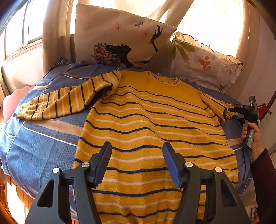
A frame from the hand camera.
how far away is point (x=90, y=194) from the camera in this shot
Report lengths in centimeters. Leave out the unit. 5.4
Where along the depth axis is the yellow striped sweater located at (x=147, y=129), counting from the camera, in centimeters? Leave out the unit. 19.5
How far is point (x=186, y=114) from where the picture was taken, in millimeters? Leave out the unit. 283
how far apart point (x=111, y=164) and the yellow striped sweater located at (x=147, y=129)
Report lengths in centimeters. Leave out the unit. 8.8
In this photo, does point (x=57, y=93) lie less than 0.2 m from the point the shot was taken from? nope
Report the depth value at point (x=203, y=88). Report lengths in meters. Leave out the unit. 0.465
